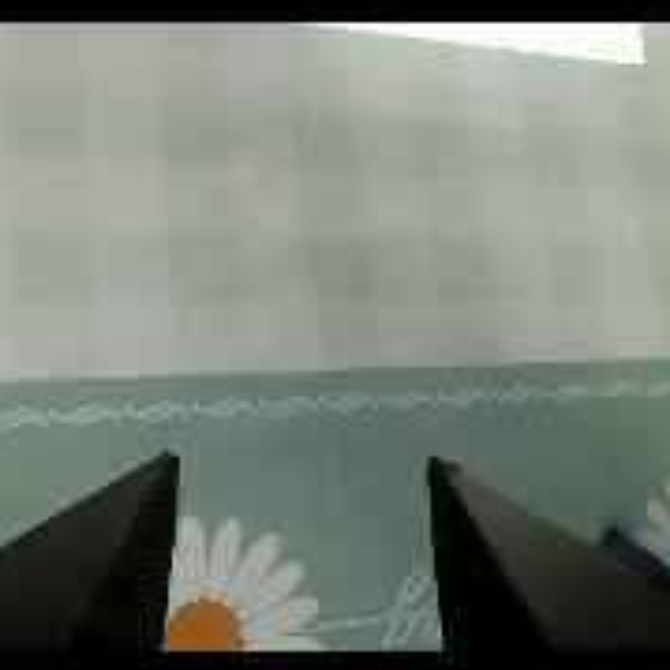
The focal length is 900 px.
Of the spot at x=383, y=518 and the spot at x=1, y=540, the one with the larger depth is the spot at x=383, y=518.
